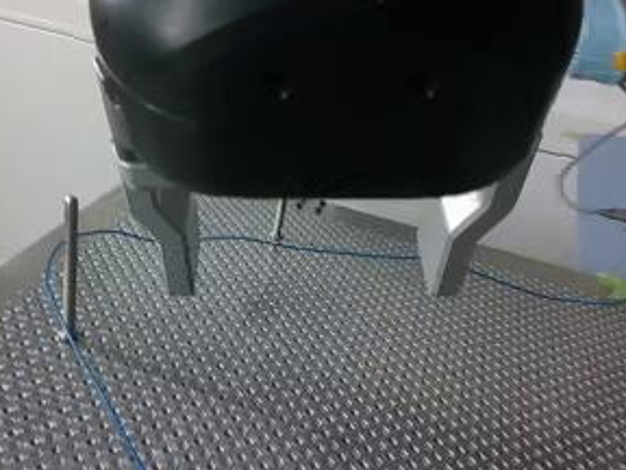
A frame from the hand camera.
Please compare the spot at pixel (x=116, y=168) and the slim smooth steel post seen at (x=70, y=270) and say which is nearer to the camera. The slim smooth steel post seen at (x=70, y=270)
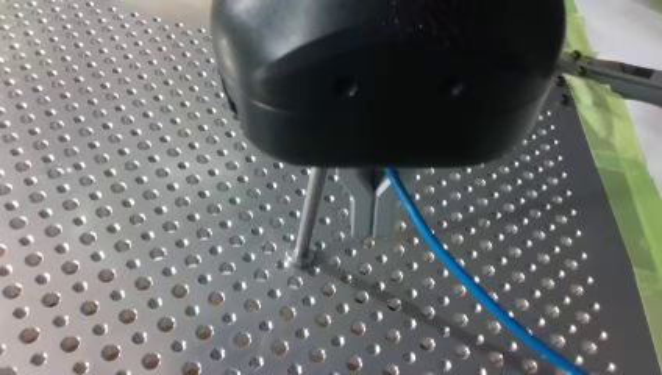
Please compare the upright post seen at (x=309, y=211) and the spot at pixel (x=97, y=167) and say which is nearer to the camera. The upright post seen at (x=309, y=211)
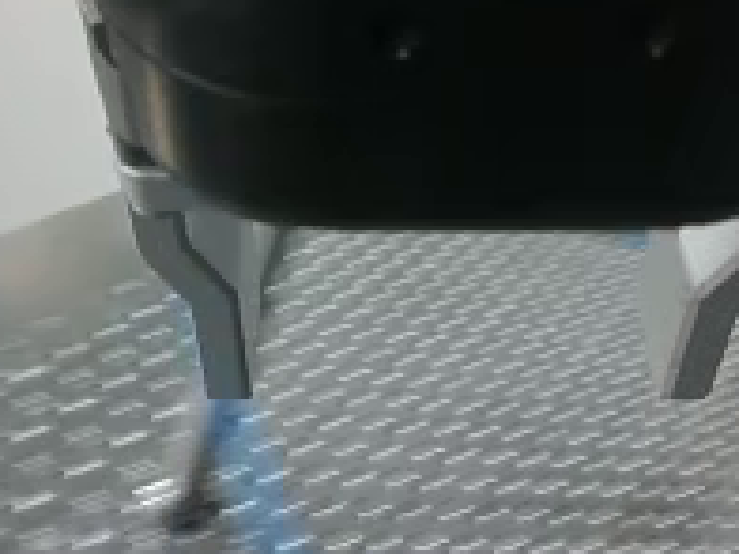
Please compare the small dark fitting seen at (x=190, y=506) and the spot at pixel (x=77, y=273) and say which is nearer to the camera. The small dark fitting seen at (x=190, y=506)
